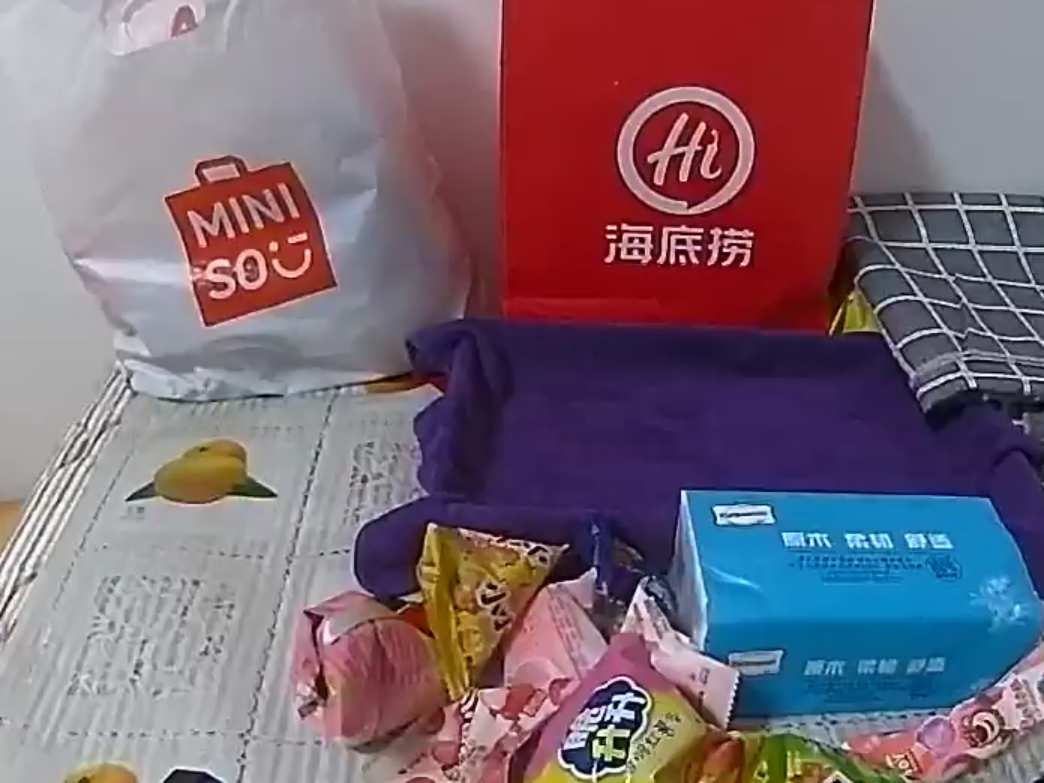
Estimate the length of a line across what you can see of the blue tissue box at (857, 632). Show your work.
Actual span ~ 9.8 cm
Endpoints: (857, 494), (857, 711)
Span in pixels = 711 - 494 = 217 px
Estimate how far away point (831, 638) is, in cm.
36.8
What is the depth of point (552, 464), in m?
0.52
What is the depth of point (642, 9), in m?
0.48
